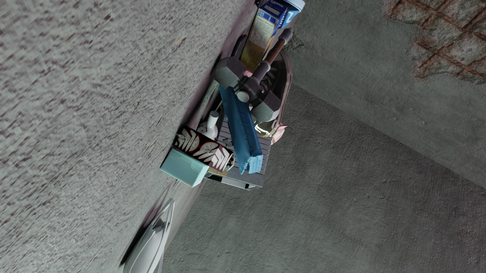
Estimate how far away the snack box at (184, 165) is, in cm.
75.6
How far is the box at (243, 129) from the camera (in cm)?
72.7
